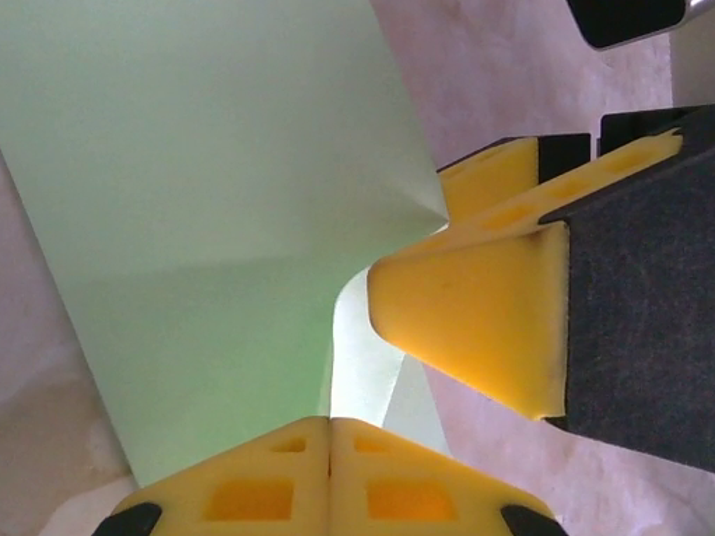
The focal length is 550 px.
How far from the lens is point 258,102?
15.0cm

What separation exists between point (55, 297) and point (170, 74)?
0.061m

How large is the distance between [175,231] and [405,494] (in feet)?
0.275

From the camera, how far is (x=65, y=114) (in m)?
0.113

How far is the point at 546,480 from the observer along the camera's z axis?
0.769 feet

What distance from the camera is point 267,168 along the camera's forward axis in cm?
15.0

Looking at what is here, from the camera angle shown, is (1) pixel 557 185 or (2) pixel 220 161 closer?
(1) pixel 557 185

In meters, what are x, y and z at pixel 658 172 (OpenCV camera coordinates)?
(0.047, -0.015, 0.088)

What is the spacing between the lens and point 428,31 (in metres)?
0.213

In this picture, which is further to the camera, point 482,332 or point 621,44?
point 621,44

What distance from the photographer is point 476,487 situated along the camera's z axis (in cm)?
7.0

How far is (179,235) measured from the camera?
0.129m

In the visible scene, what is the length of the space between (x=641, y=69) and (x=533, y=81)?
16.8cm

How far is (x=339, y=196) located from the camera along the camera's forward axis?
166 millimetres

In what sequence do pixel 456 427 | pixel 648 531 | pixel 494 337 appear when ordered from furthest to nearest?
pixel 648 531
pixel 456 427
pixel 494 337

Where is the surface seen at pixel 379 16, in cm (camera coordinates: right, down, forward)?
(0.8, -8.9, 19.2)

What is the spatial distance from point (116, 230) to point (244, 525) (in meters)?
0.080

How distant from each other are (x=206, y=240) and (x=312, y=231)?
34mm

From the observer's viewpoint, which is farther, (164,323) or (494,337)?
(164,323)

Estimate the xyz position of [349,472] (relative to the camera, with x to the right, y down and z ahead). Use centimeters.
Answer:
(-0.1, 2.6, 7.2)

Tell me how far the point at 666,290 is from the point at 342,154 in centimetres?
10.3

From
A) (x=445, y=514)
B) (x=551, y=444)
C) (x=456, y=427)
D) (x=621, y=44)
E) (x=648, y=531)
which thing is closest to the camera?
(x=445, y=514)

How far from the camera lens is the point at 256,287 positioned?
0.143 metres
